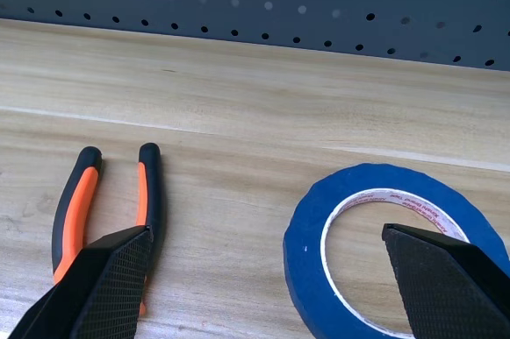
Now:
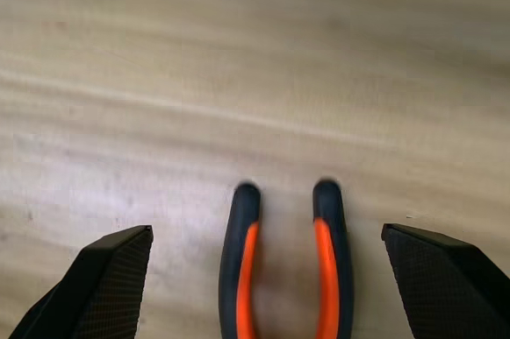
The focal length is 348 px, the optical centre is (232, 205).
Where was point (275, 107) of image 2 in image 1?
[121, 113]
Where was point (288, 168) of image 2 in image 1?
[126, 147]
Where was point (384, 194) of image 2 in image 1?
[196, 159]
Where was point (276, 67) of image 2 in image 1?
[125, 92]
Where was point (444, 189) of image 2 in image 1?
[238, 154]
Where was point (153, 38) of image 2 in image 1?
[38, 77]
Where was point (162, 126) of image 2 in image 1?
[35, 126]
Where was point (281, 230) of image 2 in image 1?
[117, 185]
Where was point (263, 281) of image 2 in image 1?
[98, 219]
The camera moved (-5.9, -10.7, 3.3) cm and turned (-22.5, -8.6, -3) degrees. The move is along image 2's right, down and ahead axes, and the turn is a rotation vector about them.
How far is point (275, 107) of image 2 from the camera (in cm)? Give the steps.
Same point in image 1: (121, 113)
Lens distortion: small
Corrected for the turn = (121, 113) rotated by (22.5, 8.6, 3) degrees = (169, -58)
Parallax in y = -58 - 107 = -165 px
Pixels from centre = -58 - 205 = -263 px
Depth = (focal length * move down - pixels from centre * move ahead) / parallax = (348 * (-10.7) - (-263) * 3.3) / (-165) = (-3723.6 - (-867.9)) / (-165) = -2855.7 / (-165) = 17.3 cm
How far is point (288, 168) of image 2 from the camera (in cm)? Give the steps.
Same point in image 1: (126, 147)
Lens distortion: small
Corrected for the turn = (126, 147) rotated by (22.5, 8.6, 3) degrees = (177, -12)
Parallax in y = -12 - 168 = -180 px
Pixels from centre = -12 - 205 = -217 px
Depth = (focal length * move down - pixels from centre * move ahead) / parallax = (348 * (-10.7) - (-217) * 3.3) / (-180) = (-3723.6 - (-716.1)) / (-180) = -3007.5 / (-180) = 16.7 cm
